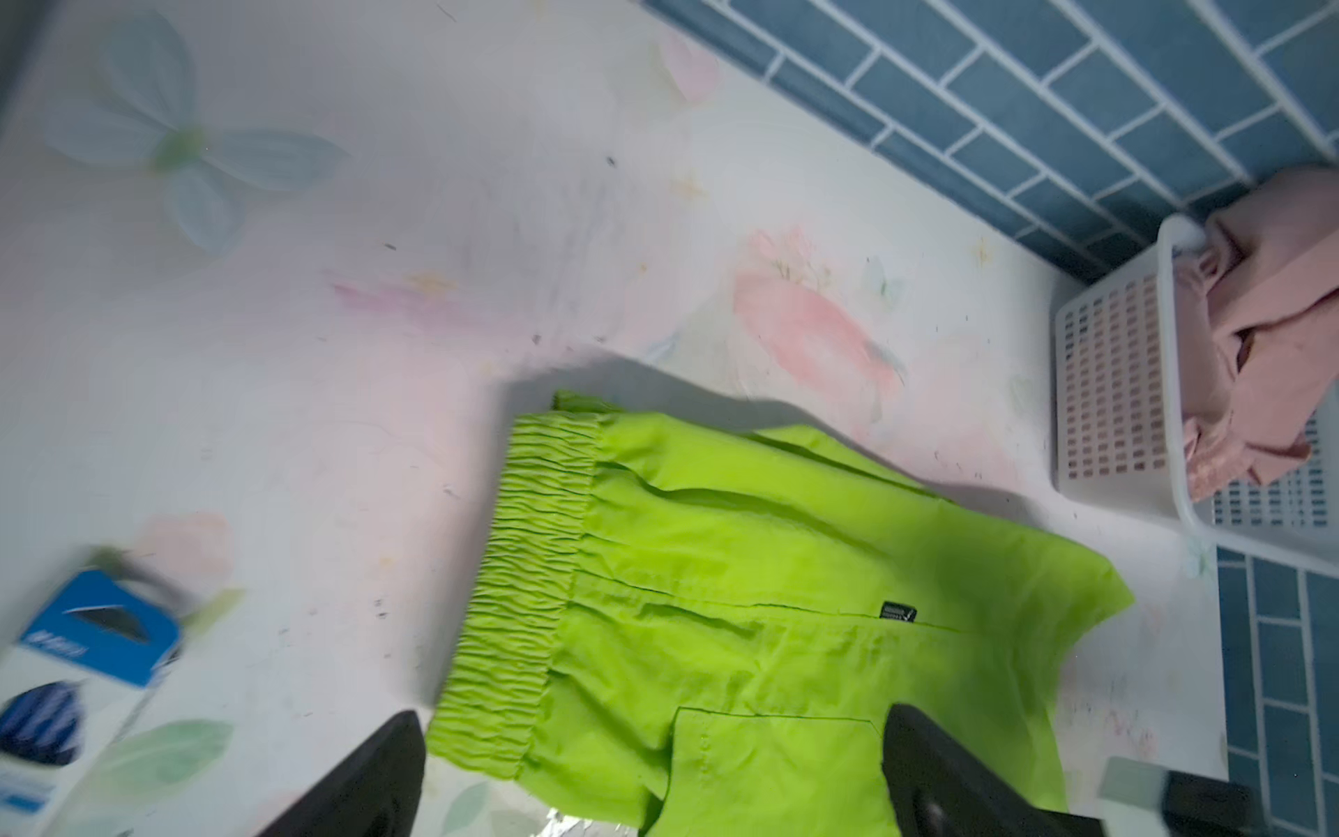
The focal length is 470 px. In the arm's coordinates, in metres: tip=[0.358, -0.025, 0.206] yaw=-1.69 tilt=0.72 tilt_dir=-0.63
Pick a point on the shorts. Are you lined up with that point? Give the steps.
Shorts: at (761, 579)
Going straight down, the gripper lands at: (522, 609)
Offset right in the picture ~ 0.147 m
Offset up in the picture ~ 0.008 m
Picture right, in the arm's axes = (cos(yaw), sin(yaw)) = (cos(-1.69), sin(-1.69)) = (-0.119, -0.993)
Picture up, in the arm's axes = (-sin(yaw), cos(yaw)) = (0.993, -0.119)
Move = offset right * picture right + offset up * picture up = 0.147 * (-0.119, -0.993) + 0.008 * (0.993, -0.119) = (-0.010, -0.147) m
New position = tip + move = (0.358, -0.025) + (-0.010, -0.147) = (0.348, -0.172) m
Distance to move = sqrt((-0.010)**2 + (-0.147)**2) = 0.147 m
Lined up (within 0.02 m)? 0.147 >= 0.02, so no
